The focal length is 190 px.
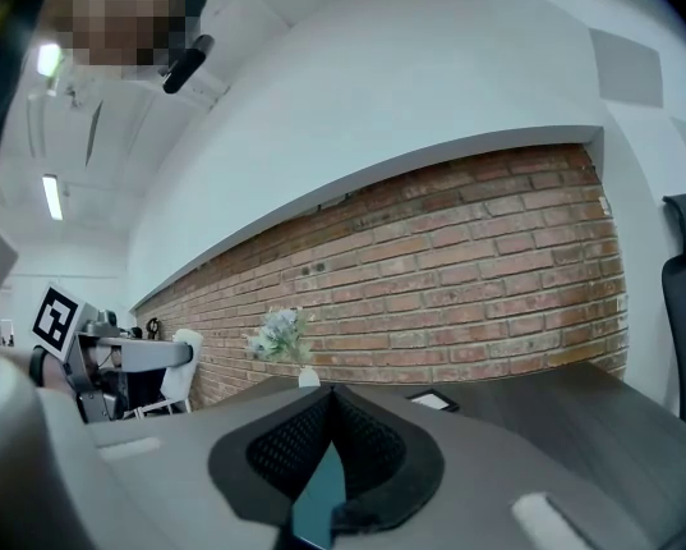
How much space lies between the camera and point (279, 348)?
1.581 feet

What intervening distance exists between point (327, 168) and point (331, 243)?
0.260 meters

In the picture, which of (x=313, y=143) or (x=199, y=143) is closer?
(x=313, y=143)

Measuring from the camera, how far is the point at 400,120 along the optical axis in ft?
1.585

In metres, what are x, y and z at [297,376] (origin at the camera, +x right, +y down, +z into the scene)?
(-0.195, 0.432, 0.741)

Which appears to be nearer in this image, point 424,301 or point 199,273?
point 424,301

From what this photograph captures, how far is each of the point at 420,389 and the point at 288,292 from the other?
0.608 m

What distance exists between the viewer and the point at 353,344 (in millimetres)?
645

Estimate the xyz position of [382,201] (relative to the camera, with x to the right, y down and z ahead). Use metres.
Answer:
(0.134, -0.249, 0.635)

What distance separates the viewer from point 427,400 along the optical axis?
1.358 feet

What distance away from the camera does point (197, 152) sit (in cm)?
108.2

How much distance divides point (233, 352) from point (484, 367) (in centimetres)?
116.5

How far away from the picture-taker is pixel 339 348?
0.666 metres

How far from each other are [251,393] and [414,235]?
0.801 metres

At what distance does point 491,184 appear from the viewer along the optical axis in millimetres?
487

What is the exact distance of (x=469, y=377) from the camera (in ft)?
1.550

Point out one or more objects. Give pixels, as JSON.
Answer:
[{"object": "teal lid", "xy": [320, 503]}]

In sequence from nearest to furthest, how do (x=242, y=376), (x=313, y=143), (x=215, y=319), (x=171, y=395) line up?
(x=171, y=395), (x=313, y=143), (x=242, y=376), (x=215, y=319)
